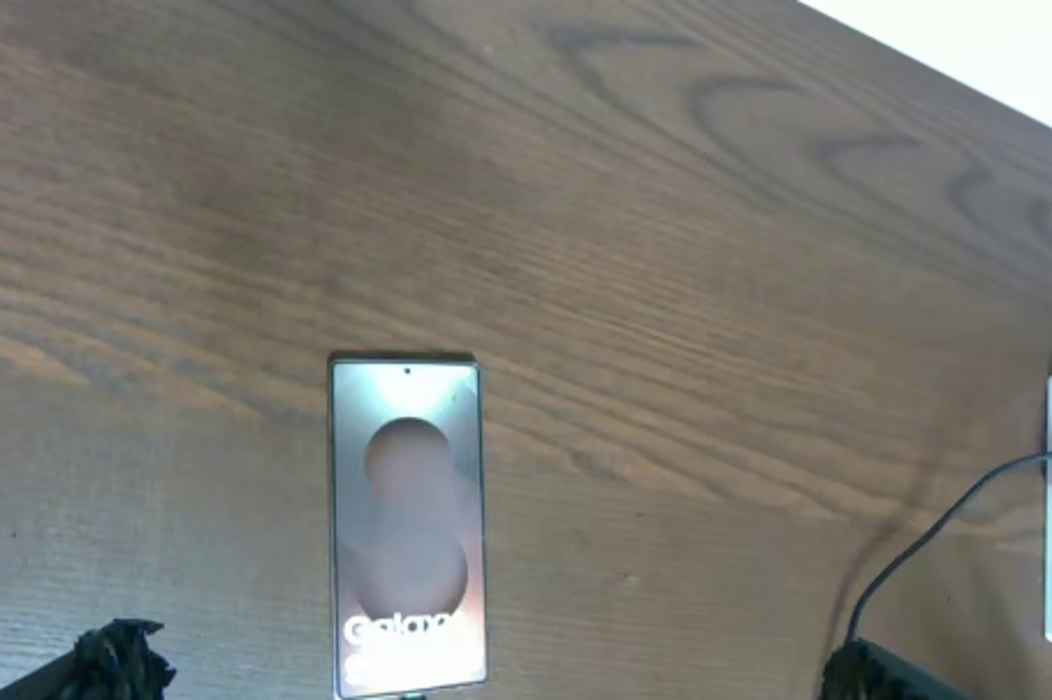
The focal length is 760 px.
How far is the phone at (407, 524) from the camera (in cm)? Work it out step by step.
True size ≈ 16.5 cm
Endpoints: (404, 356), (411, 692)
Size in pixels = √((411 − 404)² + (692 − 356)²) = 336 px
Distance = focal length × true size ÷ size in pixels = 760 × 16.5 ÷ 336 = 37.3 cm
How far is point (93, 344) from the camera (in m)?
0.33
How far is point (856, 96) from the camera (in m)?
0.53
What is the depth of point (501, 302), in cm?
41.0
